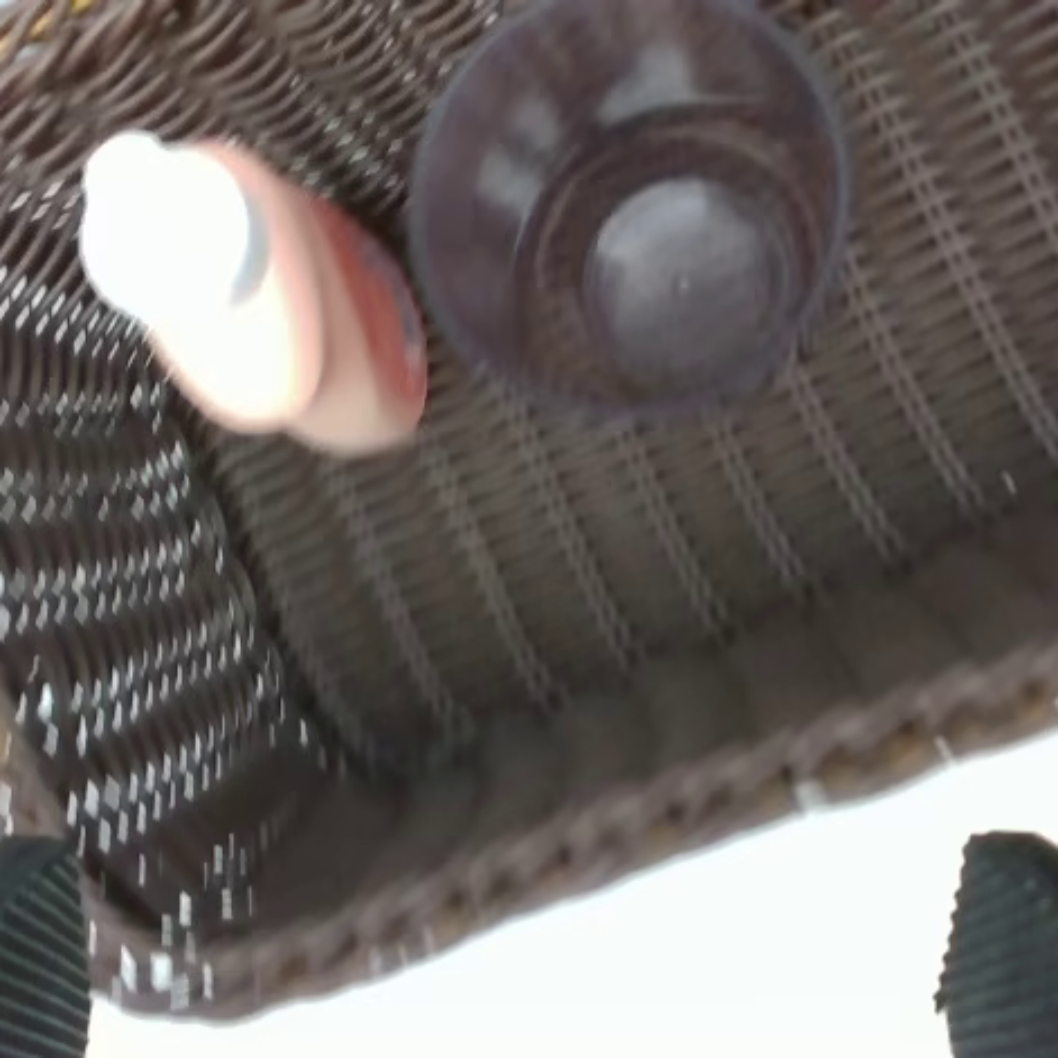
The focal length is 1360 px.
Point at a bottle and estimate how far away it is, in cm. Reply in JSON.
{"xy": [279, 315], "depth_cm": 24.6}
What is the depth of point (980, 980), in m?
0.115
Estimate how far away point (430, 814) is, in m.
0.288
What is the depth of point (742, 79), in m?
0.312
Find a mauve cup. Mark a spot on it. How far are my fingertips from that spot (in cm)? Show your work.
Where the fingertips would meet: at (518, 878), depth ≈ 12.4 cm
Mauve cup: at (630, 196), depth ≈ 32.0 cm
Ahead = object depth − fingertip depth = 32.0 − 12.4 = 19.6 cm
Right of the fingertips ≈ 3.1 cm
Down from the fingertips ≈ -11.2 cm
Straight-line distance = √(ahead² + right² + down²) = √(19.6² + 3.1² + (-11.2)²) = 22.8 cm
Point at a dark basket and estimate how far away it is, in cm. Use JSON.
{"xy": [340, 717], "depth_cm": 33.6}
